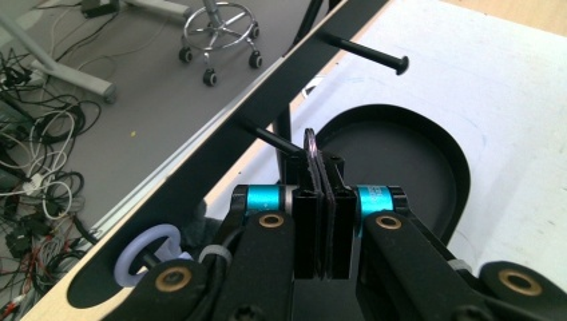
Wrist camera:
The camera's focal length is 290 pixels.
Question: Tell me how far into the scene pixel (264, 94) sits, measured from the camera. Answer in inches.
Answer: Pixel (264, 94) sits about 5.0 inches away.

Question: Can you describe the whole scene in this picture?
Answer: A black robot gripper with bright blue parts is held over a white work surface, next to a black board with pegs sticking out of it. A round, shallow black container sits behind the gripper, and a pale purple ring is at the lower left. Beyond the board is a grey floor with a tangle of cables and the wheeled base of a chair or stool.

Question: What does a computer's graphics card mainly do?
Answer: It produces images for the display.

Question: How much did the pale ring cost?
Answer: The photo can't show that.

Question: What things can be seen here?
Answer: A gripper, a board with pegs, a pale ring, a round black container, cables and a wheeled chair base.

